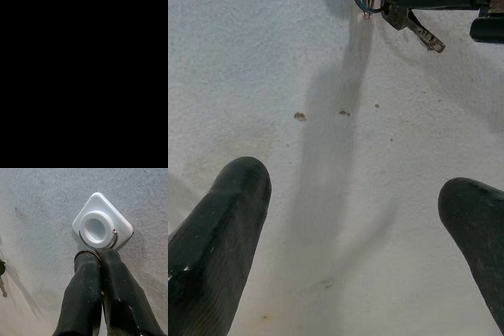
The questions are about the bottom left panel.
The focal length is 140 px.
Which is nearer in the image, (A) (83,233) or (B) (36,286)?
(A) (83,233)

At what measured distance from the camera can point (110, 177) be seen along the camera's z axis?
9.0cm

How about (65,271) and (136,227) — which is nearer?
(136,227)

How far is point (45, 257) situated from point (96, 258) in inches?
3.57

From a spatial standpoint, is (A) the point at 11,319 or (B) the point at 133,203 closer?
(B) the point at 133,203

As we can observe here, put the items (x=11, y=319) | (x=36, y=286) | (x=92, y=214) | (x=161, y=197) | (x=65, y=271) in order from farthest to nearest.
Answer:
(x=11, y=319), (x=36, y=286), (x=65, y=271), (x=92, y=214), (x=161, y=197)

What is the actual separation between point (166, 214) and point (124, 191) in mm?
30

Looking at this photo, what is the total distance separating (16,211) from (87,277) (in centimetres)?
14.7

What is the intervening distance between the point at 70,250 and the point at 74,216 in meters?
0.04

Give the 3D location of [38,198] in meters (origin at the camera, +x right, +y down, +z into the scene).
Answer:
(-0.045, -0.054, 0.139)

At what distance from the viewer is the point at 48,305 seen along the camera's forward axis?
22.8cm

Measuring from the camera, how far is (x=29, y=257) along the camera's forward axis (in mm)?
200

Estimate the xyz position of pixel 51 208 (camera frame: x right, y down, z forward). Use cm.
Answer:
(-3.2, -4.2, 13.5)

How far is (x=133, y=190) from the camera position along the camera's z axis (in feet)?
0.28

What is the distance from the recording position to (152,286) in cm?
10.7

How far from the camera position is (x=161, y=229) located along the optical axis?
8.6 cm

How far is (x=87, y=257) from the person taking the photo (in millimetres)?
104

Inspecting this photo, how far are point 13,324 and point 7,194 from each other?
406 millimetres

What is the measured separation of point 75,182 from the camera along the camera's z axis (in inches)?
4.22

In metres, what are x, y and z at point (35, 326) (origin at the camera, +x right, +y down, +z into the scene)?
(-0.106, 0.162, 0.309)

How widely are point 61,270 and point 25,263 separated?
0.08 meters

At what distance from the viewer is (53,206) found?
0.13 m

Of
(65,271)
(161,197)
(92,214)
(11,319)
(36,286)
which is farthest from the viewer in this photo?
(11,319)
